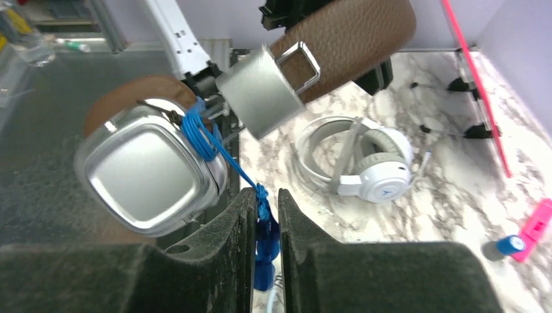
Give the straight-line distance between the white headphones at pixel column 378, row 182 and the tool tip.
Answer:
roughly 374 mm
